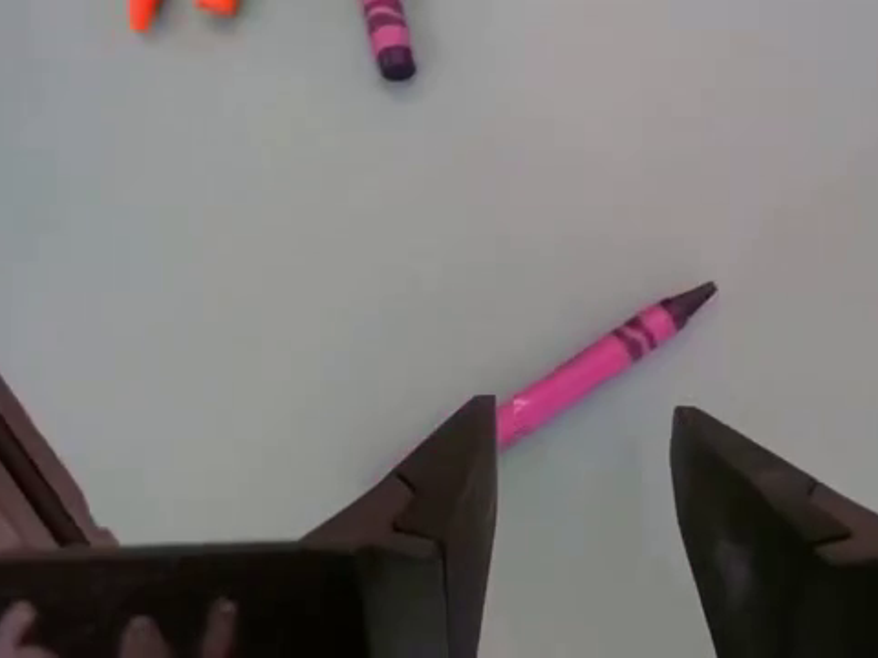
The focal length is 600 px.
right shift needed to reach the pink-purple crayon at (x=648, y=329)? yes
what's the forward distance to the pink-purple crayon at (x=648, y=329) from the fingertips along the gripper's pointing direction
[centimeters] Roughly 2.6 centimeters ahead of the tips.
